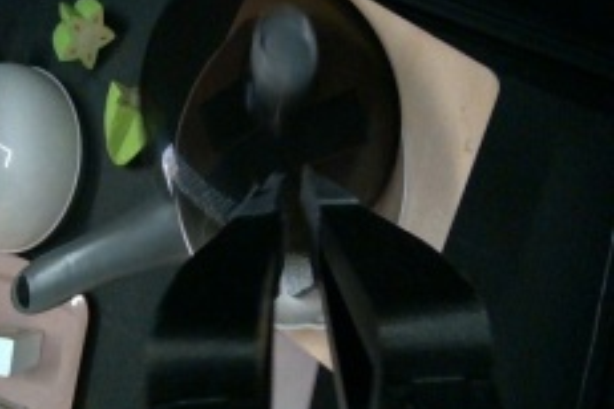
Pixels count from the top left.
Prompt: Before I go further, how long is the grey handle @ <150, 235>? No need to be exact. Write numbers in words.
Response: Eighty-six millimetres

Prompt: Please report the distance between the lens and the grey handle @ <150, 235>. No need to be exact. Write numbers in words.
Response: Two hundred fourteen millimetres

